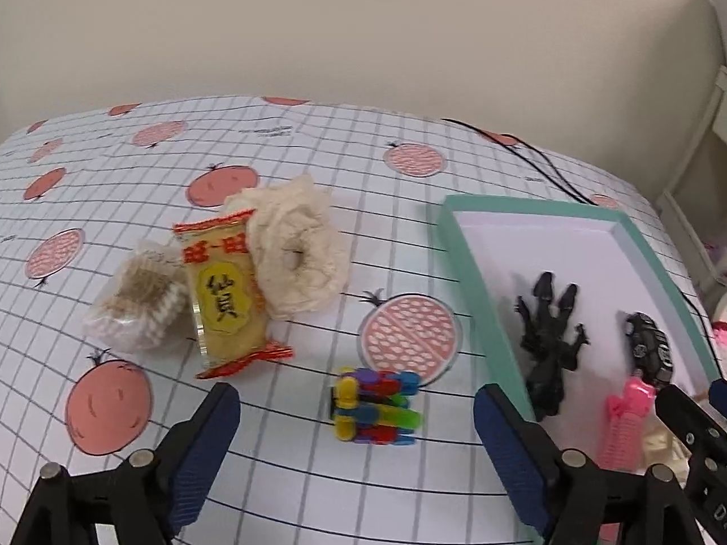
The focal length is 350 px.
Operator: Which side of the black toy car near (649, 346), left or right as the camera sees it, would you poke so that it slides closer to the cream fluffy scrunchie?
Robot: Right
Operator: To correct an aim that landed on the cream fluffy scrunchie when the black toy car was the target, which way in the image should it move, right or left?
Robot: Right
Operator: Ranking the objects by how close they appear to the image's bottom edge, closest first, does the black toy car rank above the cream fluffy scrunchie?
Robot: Yes
